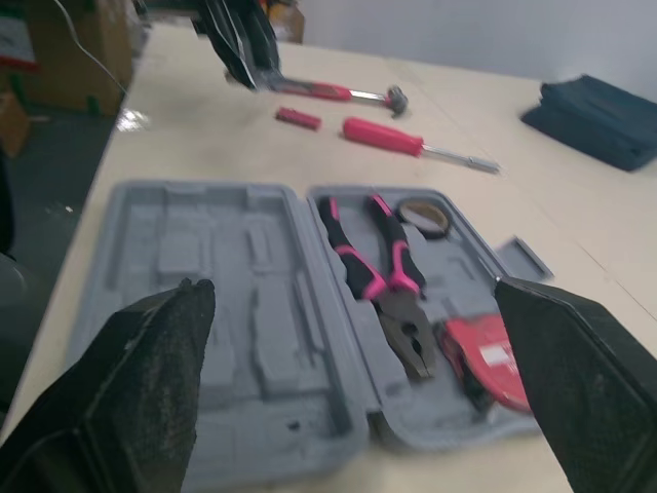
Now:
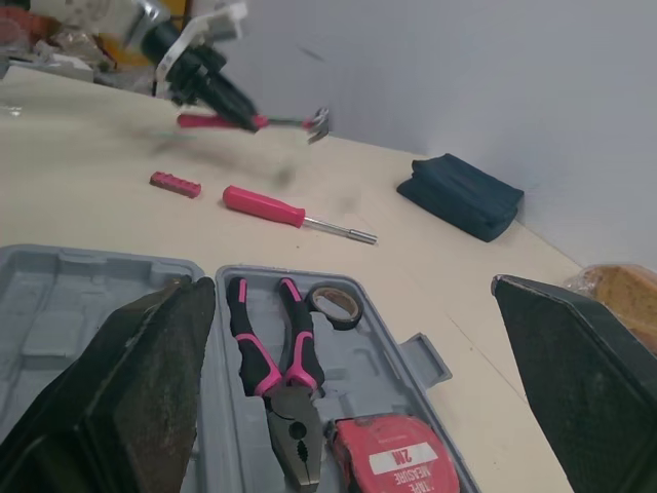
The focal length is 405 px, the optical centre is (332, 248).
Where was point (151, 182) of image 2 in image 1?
[276, 117]
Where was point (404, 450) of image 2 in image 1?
hidden
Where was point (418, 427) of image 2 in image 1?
hidden
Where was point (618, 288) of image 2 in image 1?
out of view
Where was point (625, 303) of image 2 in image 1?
out of view
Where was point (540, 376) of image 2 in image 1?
on the gripper
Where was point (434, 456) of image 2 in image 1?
hidden
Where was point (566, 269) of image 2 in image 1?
out of view
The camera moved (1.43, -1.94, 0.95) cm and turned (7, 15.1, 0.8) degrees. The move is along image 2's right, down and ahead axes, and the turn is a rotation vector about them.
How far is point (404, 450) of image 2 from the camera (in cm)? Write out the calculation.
In image 1: hidden, so can't triangulate
Depth: about 20.7 cm
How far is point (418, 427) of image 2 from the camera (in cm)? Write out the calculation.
In image 1: hidden, so can't triangulate
Depth: about 22.3 cm
